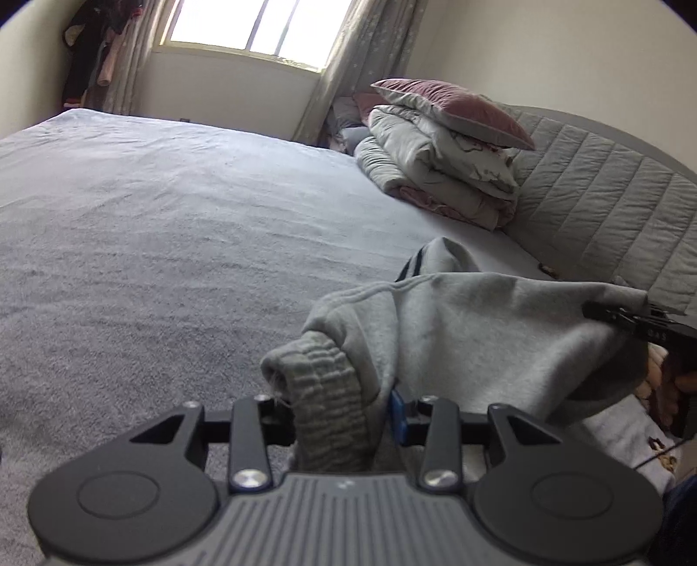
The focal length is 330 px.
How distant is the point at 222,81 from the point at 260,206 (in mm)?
2100

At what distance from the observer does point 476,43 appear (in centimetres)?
151.7

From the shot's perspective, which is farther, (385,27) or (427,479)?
(385,27)

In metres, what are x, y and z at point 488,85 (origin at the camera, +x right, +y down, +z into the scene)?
(0.852, -1.311, 1.463)

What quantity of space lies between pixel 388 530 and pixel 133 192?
1.950ft

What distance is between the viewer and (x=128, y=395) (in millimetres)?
186

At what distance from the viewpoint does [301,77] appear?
6.607 feet

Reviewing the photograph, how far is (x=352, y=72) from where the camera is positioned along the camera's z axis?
6.489 ft

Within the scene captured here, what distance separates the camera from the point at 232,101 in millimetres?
1972

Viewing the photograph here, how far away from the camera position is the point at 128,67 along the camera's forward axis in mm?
1364

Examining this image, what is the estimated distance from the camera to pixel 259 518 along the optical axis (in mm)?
48

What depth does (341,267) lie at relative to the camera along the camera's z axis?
0.461m

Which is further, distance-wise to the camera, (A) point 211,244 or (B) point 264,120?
(B) point 264,120

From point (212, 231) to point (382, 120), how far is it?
1068mm

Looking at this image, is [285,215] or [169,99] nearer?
[285,215]

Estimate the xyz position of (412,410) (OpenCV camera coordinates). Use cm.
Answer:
(2.3, 3.6, 10.5)

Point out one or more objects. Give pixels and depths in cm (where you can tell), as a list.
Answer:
- grey fleece garment [479,340]
- grey bed [153,218]: 39.7 cm
- quilted headboard [610,196]: 79.1 cm

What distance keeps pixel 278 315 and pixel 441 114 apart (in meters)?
0.843
